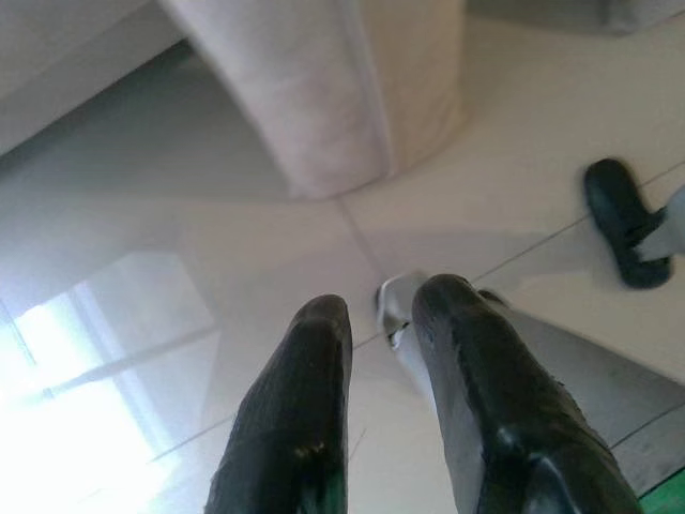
(1) whether the floor pillow at (343,96) is farther from the viewer than the surface at (80,220)
Yes or no?
Solution: no
